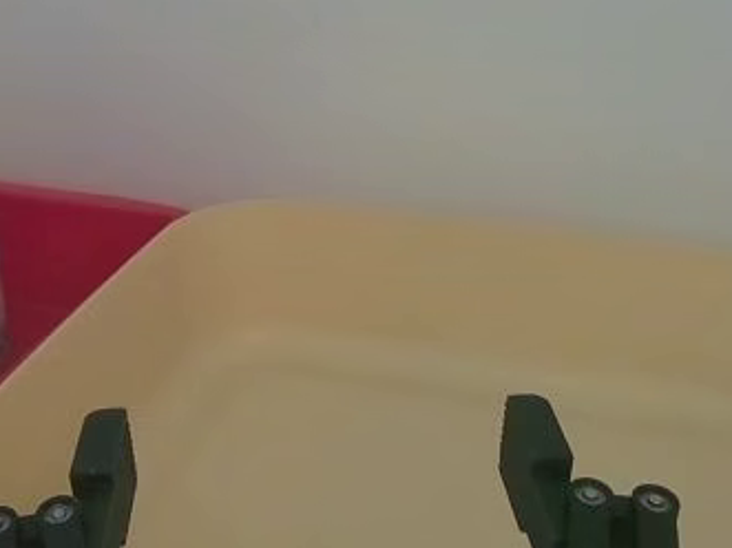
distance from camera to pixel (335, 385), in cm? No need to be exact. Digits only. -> 42
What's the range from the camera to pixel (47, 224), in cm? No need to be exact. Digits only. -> 44
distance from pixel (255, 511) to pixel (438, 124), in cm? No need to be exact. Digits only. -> 20
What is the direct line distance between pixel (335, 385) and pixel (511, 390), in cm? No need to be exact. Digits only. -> 8
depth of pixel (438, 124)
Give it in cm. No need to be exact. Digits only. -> 42
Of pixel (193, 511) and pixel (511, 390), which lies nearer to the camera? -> pixel (193, 511)
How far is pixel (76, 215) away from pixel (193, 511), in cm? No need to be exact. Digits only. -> 17
